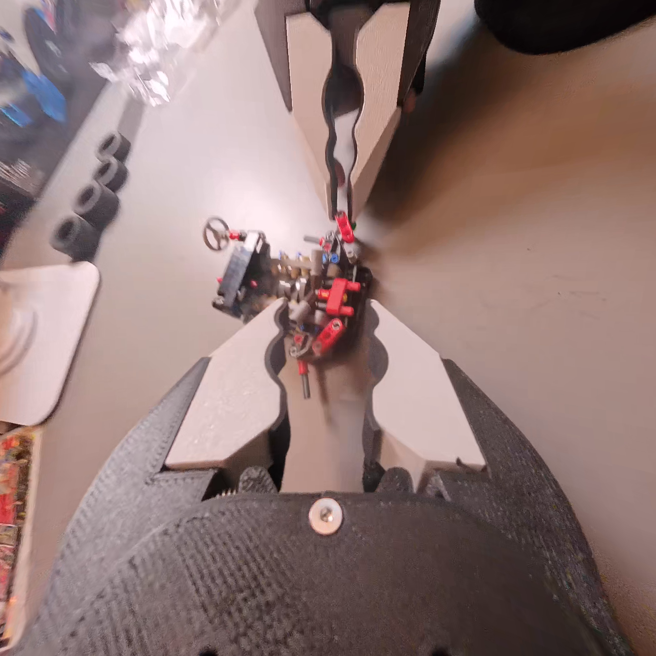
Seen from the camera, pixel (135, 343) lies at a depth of 24.8 centimeters.
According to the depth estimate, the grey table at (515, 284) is 16.2 centimeters from the camera.
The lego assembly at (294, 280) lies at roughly 17.7 centimeters from the camera.
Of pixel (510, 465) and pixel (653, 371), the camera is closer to pixel (510, 465).
